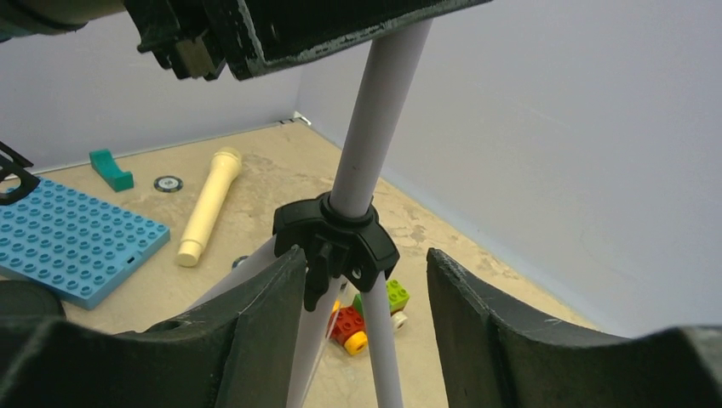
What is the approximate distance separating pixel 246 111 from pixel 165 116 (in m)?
0.17

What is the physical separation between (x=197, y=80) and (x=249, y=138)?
13.6 cm

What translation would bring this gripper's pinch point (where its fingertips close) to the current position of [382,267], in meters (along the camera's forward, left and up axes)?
(0.020, -0.009, 0.000)

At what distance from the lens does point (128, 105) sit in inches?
23.45

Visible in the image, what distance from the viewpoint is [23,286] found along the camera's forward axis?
0.36 metres

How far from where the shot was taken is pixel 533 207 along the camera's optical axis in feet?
1.99

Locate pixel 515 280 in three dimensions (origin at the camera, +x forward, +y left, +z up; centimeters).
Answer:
(61.6, -24.6, -11.9)

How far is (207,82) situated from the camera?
68.2 cm

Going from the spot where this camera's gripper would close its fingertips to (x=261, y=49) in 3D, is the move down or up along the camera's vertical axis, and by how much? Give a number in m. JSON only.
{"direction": "up", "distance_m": 0.070}

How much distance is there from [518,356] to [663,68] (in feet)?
1.83

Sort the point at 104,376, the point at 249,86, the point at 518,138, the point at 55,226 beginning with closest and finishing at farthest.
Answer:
1. the point at 104,376
2. the point at 55,226
3. the point at 518,138
4. the point at 249,86

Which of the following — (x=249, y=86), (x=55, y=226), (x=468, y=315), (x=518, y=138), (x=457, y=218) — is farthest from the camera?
(x=249, y=86)

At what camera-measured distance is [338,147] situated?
821 millimetres

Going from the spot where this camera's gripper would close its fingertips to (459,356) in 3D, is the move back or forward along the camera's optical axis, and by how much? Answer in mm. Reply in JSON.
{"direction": "back", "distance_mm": 57}

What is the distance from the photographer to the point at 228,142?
0.70m

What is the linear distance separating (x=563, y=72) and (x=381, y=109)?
19.15 inches

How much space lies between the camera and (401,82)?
140 mm

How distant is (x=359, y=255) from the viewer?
0.17 metres

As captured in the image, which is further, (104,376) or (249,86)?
(249,86)

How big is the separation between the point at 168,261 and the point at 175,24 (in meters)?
0.43

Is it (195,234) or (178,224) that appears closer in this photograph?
(195,234)

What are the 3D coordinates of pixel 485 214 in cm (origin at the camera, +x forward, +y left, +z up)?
(66.2, -21.1, -1.0)

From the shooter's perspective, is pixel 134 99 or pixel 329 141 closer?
pixel 134 99

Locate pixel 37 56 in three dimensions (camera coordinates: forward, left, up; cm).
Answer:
(47.6, 43.0, 19.9)

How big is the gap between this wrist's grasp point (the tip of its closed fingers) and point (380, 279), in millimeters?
29

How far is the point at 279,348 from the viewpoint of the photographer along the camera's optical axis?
0.10 m

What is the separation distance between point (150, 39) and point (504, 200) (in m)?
0.61
